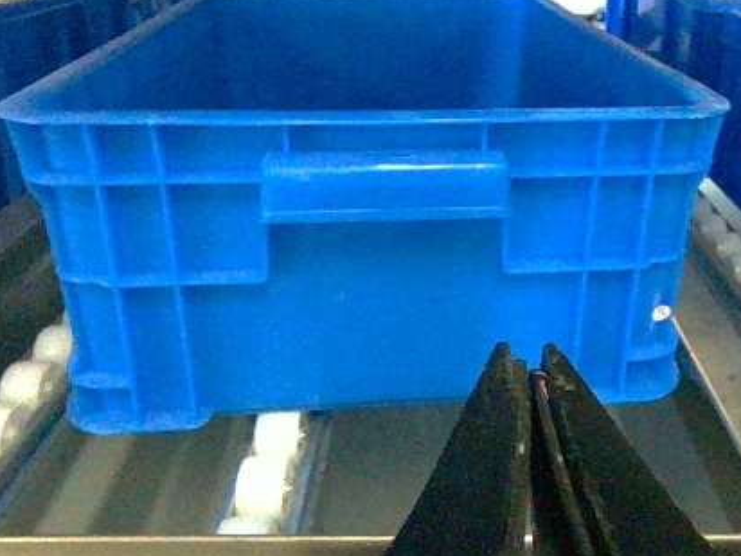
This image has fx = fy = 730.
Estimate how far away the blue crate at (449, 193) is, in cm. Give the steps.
Actual size ≈ 29.0 cm
Edges: (47, 219), (700, 178)
Size in pixels = √((700 − 47)² + (219 − 178)²) = 654 px
Depth = focal length × actual size / size in pixels = 730 × 29.0 / 654 = 32.4 cm
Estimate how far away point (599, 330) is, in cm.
36.0
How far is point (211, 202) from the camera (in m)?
0.31
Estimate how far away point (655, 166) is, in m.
0.33
